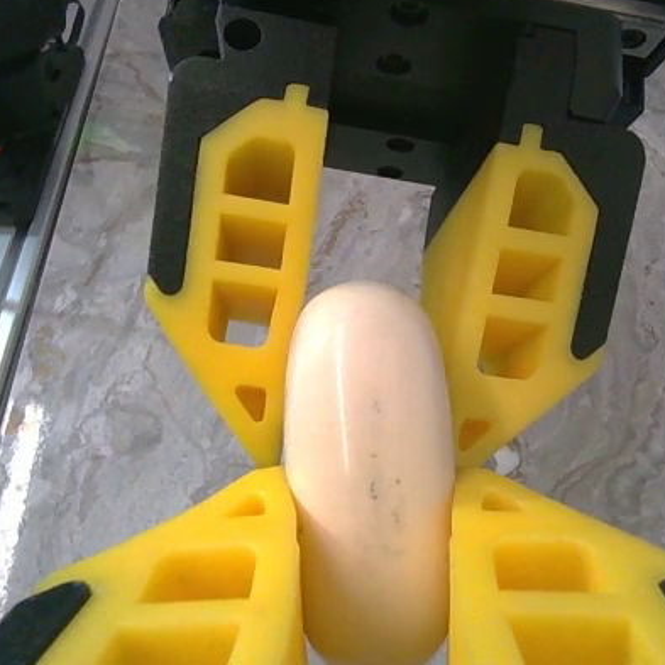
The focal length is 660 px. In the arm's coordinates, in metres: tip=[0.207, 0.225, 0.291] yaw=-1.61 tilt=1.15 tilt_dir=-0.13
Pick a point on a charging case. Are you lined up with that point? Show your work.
Charging case: at (361, 412)
Where the gripper would land if lowered vertically: (374, 509)
Error right in the picture ≈ -0.006 m
Error up in the picture ≈ 0.004 m
Picture right, in the arm's axes = (cos(yaw), sin(yaw)) = (cos(-1.61), sin(-1.61)) = (-0.039, -0.999)
Picture up, in the arm's axes = (-sin(yaw), cos(yaw)) = (0.999, -0.039)
Move = error right · picture right + error up · picture up = -0.006 · (-0.039, -0.999) + 0.004 · (0.999, -0.039) = (0.004, 0.006) m
Target = tip + move = (0.207, 0.225) + (0.004, 0.006) = (0.211, 0.231) m
Length of the move = √(0.004² + 0.006²) = 0.007 m
Lined up (within 0.02 m)? 0.007 < 0.02, so yes
